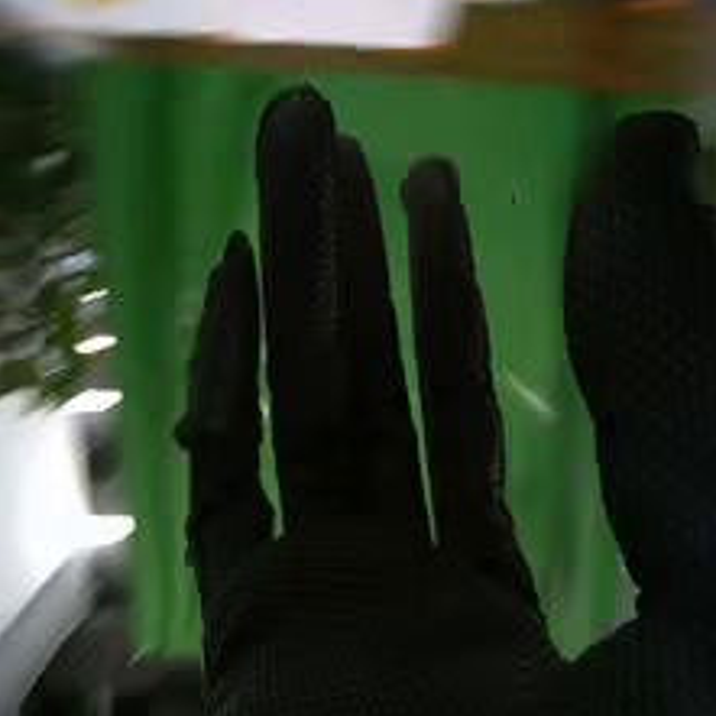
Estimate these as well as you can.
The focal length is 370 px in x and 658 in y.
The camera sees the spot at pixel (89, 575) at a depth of 3.29 m.
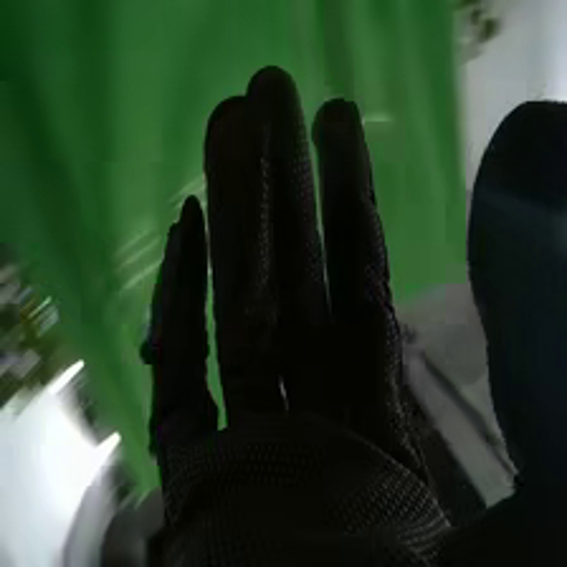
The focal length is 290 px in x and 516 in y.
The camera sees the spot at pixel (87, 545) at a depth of 2.92 m.
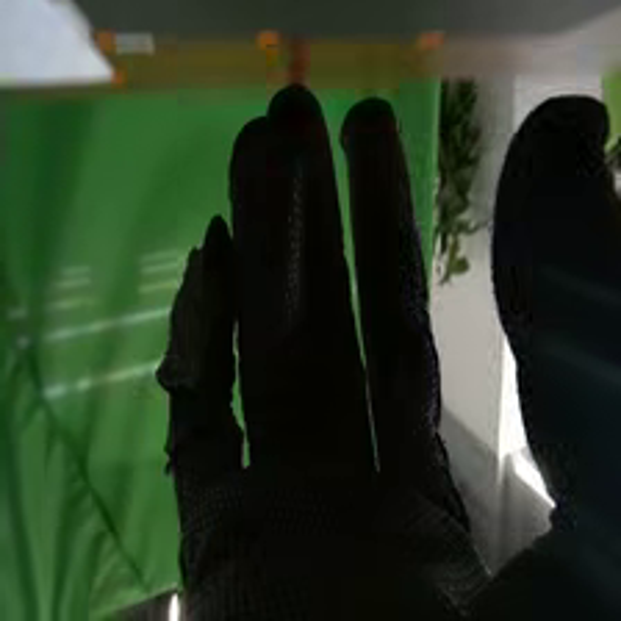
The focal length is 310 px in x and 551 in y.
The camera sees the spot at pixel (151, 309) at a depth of 1.19 m.
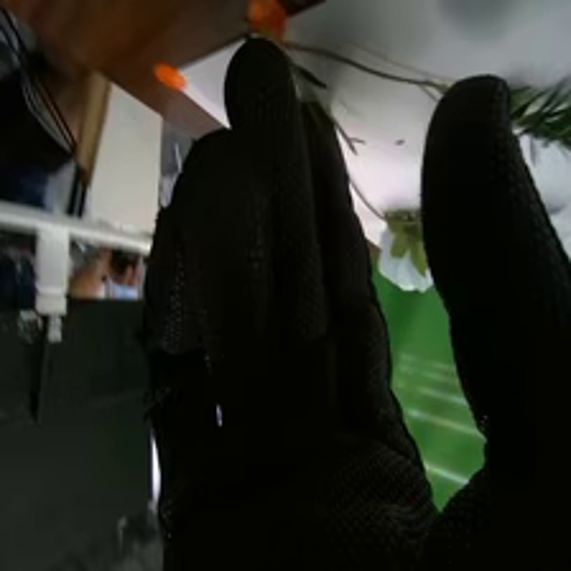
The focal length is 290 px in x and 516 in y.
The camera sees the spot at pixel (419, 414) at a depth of 1.29 m.
